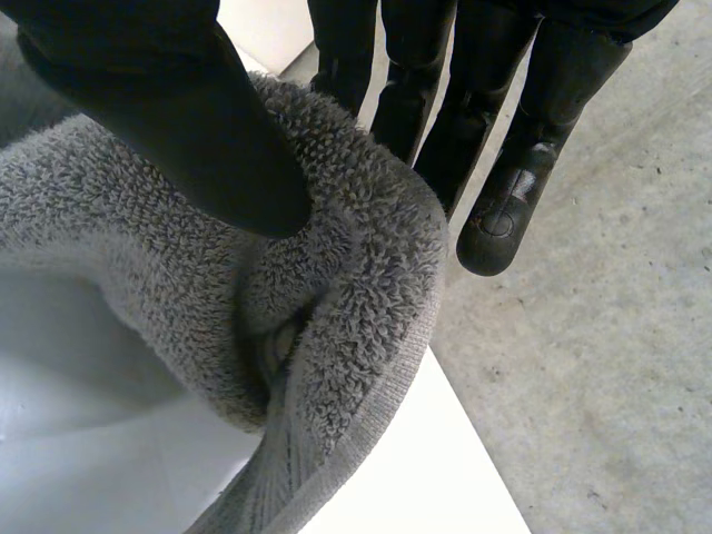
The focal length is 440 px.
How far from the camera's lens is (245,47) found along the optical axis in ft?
2.938

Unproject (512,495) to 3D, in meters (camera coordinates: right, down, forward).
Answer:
(0.242, 0.351, 0.657)

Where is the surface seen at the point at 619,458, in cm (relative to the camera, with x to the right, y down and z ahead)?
(36.8, 27.0, 59.8)

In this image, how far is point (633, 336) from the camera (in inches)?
23.88

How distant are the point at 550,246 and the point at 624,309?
0.136 metres

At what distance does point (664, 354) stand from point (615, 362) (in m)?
0.060

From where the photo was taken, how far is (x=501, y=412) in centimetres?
68.1

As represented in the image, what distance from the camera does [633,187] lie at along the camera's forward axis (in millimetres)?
628

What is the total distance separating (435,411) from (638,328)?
0.304m

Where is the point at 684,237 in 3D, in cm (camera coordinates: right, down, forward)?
(45.3, -3.5, 59.1)

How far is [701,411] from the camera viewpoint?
0.561 m

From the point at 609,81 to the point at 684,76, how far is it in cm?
9.3

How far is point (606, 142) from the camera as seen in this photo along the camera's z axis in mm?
652

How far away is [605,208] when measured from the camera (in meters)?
0.643

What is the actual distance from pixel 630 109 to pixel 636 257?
221mm

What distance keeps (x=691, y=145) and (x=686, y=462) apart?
42.4cm

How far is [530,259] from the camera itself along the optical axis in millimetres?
688

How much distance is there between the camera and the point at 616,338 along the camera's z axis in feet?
2.023
